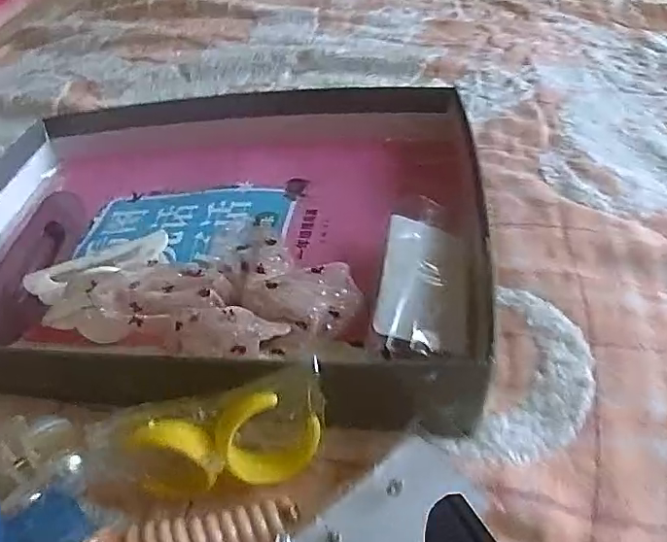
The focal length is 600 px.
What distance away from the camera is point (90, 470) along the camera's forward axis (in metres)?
0.22

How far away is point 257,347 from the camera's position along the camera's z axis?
0.21 meters

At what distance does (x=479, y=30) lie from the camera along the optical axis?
1.807ft

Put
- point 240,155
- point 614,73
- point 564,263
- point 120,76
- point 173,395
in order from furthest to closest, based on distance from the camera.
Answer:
1. point 120,76
2. point 614,73
3. point 240,155
4. point 564,263
5. point 173,395

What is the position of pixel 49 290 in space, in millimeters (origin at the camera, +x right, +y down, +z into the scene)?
(-134, 8, 262)

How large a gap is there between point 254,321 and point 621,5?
61.0cm

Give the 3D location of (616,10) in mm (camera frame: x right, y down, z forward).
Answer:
(331, -297, 575)

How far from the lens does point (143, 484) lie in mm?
201

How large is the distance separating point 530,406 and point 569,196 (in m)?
0.15

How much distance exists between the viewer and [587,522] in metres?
0.19

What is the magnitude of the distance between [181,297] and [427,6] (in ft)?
1.65

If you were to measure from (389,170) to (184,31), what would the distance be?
0.35 meters

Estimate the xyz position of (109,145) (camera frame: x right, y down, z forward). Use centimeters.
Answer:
(-15.9, -9.5, 40.8)

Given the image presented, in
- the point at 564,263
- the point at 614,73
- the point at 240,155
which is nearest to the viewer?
the point at 564,263

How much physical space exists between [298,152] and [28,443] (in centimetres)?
24.8

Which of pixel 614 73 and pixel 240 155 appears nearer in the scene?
pixel 240 155

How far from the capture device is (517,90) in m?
0.44

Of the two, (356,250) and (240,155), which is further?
(240,155)

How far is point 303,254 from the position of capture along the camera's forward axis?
0.30m

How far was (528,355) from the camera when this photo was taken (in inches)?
9.63

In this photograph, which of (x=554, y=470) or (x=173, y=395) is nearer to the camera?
(x=554, y=470)

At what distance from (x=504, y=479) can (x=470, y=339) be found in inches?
2.26

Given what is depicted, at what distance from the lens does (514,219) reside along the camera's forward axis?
315mm
